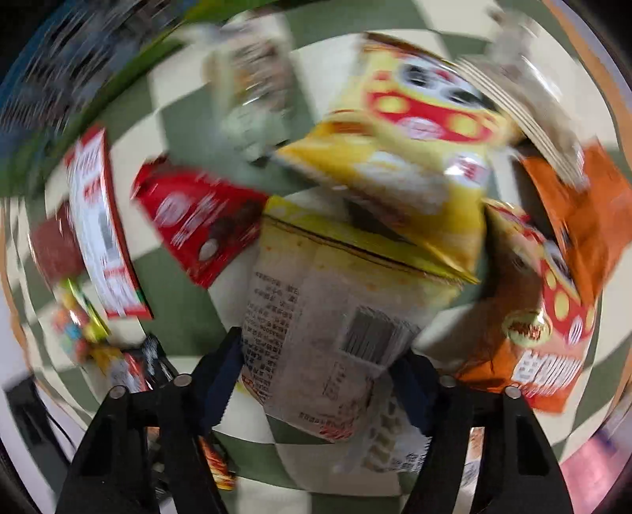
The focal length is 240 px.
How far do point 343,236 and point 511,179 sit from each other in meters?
0.09

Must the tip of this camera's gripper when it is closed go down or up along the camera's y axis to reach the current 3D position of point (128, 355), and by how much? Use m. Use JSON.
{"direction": "down", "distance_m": 0.034}

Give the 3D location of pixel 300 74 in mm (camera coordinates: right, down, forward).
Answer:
(-7, -81, 81)

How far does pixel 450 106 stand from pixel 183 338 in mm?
179

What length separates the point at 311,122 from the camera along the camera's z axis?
0.292 feet

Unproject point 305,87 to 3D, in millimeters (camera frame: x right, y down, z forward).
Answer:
(-4, -74, 83)

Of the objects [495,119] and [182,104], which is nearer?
[495,119]

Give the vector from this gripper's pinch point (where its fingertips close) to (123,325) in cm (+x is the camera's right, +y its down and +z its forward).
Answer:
(-14.6, 0.9, 1.0)

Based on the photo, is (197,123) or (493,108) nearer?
(493,108)

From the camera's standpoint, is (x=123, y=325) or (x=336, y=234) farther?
(x=123, y=325)

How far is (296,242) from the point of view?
0.296 feet

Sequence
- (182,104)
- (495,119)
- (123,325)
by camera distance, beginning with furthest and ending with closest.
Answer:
(123,325) > (182,104) > (495,119)

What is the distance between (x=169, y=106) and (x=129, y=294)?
117 mm

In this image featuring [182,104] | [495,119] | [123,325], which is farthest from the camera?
[123,325]

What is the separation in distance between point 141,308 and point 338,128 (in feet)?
0.50

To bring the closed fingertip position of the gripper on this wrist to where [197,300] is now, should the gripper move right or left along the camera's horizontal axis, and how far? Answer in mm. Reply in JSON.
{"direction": "left", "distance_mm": 65}

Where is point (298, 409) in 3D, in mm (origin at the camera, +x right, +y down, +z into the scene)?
(-9, 67, 102)

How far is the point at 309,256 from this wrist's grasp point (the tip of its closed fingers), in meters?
0.06

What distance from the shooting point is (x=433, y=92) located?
0.227 feet

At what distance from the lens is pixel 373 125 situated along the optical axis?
76 millimetres

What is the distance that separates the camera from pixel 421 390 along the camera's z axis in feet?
0.23

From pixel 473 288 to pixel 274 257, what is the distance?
0.09 m

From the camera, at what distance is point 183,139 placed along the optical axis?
96mm

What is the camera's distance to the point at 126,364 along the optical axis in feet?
0.46

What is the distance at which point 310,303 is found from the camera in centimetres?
9.3

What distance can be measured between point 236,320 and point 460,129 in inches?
5.24

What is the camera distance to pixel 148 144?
0.319ft
